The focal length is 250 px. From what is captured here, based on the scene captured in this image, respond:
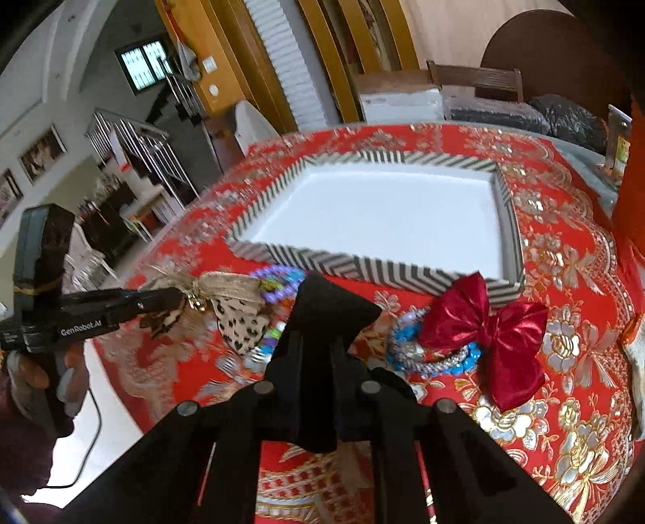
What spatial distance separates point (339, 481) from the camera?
0.124 m

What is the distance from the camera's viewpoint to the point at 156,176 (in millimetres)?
2218

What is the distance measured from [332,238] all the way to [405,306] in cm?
12.7

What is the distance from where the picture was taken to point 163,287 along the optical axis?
0.205 metres

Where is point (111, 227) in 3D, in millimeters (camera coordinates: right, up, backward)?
(-2704, 648, -2486)

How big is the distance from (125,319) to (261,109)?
130.5 centimetres

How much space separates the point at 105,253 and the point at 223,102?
8.899ft

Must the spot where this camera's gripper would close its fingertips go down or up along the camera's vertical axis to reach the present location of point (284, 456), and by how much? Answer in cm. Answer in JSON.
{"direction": "down", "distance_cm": 9.7}

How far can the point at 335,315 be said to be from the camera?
137mm

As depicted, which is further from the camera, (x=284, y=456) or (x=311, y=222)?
(x=311, y=222)

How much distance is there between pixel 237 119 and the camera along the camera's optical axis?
106.9 cm

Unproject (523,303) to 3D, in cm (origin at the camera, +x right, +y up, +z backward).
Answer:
(18.7, -2.5, -15.7)

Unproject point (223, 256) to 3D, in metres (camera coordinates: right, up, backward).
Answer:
(-0.128, 0.028, -0.343)

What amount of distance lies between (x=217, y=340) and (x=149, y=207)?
8.845ft

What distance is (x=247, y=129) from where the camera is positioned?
1.074m

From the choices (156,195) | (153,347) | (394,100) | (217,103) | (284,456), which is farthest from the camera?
(156,195)

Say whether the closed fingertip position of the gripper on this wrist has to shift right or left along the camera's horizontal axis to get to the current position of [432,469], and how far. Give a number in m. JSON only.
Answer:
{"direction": "right", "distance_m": 0.035}

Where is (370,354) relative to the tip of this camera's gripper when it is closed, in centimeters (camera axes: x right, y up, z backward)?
(4.5, -2.6, -5.5)

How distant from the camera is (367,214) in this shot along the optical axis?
29.9cm

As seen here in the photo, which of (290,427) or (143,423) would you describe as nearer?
(290,427)

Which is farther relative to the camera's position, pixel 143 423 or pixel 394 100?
pixel 394 100

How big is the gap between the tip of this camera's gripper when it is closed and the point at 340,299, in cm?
3.0

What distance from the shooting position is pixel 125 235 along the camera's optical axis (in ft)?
8.853

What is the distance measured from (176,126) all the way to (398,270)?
3966 millimetres

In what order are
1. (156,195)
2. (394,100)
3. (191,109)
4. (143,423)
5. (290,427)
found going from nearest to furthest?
(290,427), (143,423), (394,100), (156,195), (191,109)

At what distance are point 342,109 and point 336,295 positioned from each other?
1197mm

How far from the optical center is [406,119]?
596 mm
